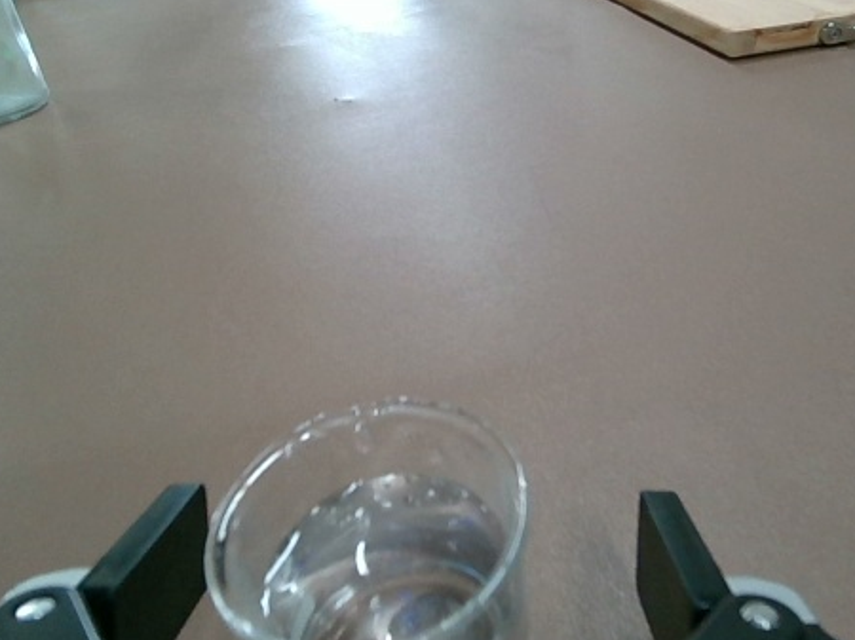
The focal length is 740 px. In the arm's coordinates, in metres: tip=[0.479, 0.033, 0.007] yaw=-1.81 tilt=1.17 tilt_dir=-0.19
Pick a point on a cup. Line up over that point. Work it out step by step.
Cup: at (365, 557)
Where the gripper would land: (432, 519)
Offset right in the picture ≈ -0.015 m
Offset up in the picture ≈ -0.007 m
Picture right, in the arm's axes = (cos(yaw), sin(yaw)) = (cos(-1.81), sin(-1.81)) = (-0.237, -0.972)
Picture up, in the arm's axes = (-sin(yaw), cos(yaw)) = (0.972, -0.237)
Move = offset right × picture right + offset up × picture up = -0.015 × (-0.237, -0.972) + (-0.007) × (0.972, -0.237) = (-0.003, 0.016) m
Target = tip + move = (0.479, 0.033) + (-0.003, 0.016) = (0.476, 0.049) m
Length of the move = √((-0.003)² + 0.016²) = 0.016 m
Lined up before moving (within 0.02 m)? 0.016 < 0.02, so yes
